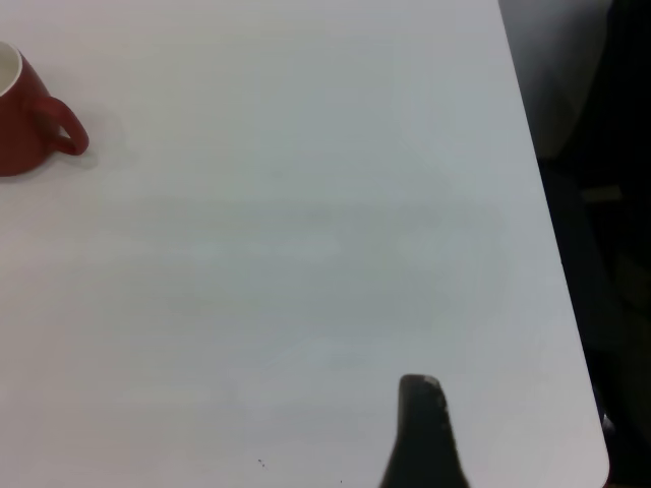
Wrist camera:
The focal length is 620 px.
Q: distance camera pixel x=26, y=24
In millimeters, please. Use a full sentence.
A: Pixel x=26, y=24 lies at roughly 624mm from the camera.
Q: Please tell me the depth of pixel x=364, y=96 as seen from the camera. In millimeters, please. Use a full sentence.
A: From the viewpoint of this photo, pixel x=364, y=96 is 595mm away.
Q: Along the viewing direction, how far away is pixel x=199, y=444 in millimeters? Use a full sentence.
A: The camera sees pixel x=199, y=444 at a depth of 436mm.
Q: what is distance between pixel x=26, y=24 and pixel x=364, y=96
In millimeters, please. Use a full sentence.
A: Going straight from pixel x=26, y=24 to pixel x=364, y=96 covers 346mm.
